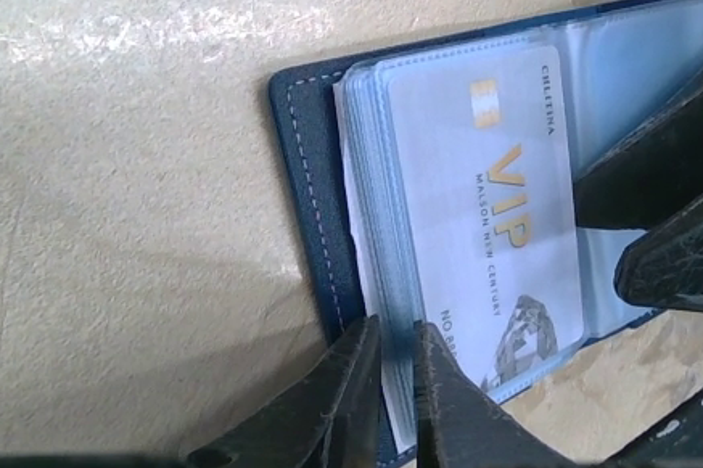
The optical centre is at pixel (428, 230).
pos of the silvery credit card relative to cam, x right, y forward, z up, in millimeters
(12, 152, 24)
